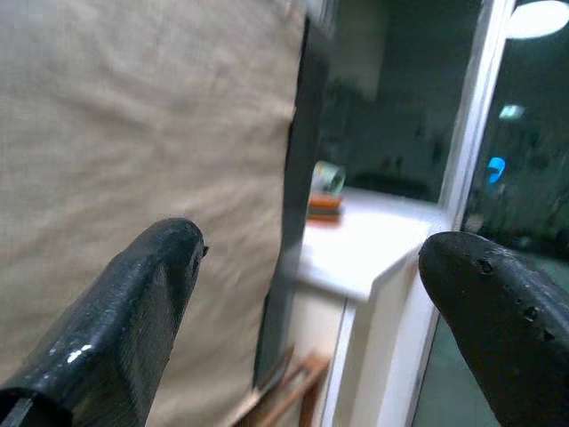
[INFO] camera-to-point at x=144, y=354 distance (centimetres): 6.7
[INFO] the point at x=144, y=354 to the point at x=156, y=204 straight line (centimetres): 18.5
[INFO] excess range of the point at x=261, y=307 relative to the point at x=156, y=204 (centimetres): 15.5
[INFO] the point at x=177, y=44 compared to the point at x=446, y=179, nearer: point at x=177, y=44
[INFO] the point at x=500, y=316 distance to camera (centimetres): 7.0
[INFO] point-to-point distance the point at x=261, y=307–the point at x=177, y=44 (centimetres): 27.3
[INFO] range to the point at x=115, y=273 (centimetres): 6.7
